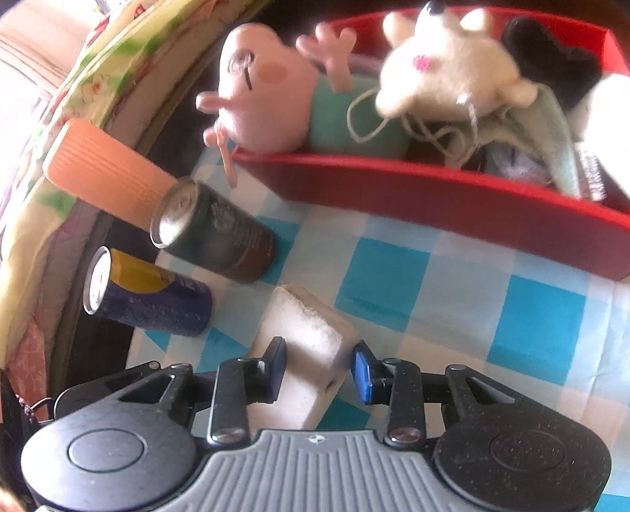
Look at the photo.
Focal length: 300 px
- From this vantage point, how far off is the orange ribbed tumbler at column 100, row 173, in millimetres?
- about 186 mm
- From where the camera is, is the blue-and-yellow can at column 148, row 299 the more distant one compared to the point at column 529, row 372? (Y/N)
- Y
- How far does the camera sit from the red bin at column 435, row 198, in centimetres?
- about 15.0 cm
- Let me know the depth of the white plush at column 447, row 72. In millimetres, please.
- about 112 mm
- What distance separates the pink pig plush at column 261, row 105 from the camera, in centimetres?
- about 16.6 cm
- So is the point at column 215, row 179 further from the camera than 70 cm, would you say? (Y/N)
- N
